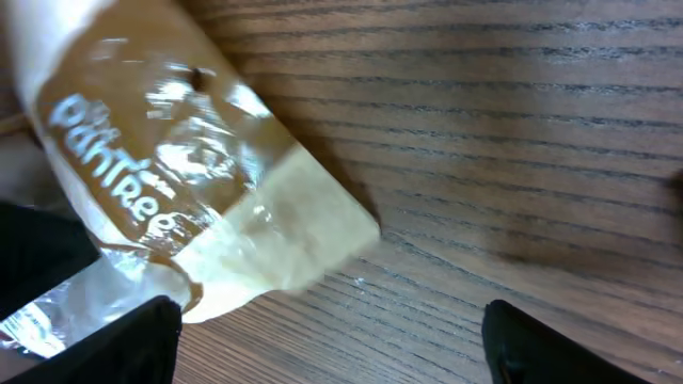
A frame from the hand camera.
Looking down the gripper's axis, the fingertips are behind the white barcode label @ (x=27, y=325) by 6 cm.
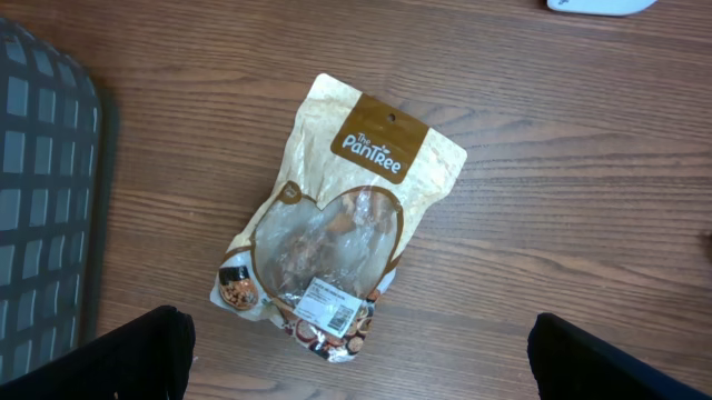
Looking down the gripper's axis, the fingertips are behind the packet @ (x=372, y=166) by 22 cm.
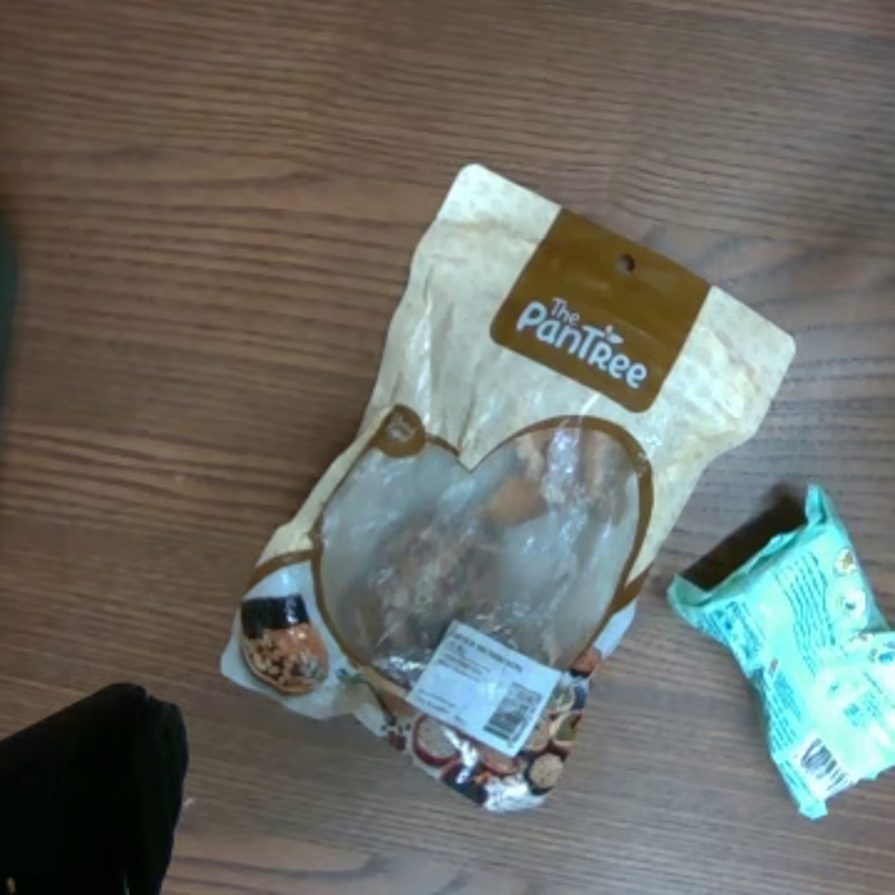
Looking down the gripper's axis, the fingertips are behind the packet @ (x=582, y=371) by 22 cm.
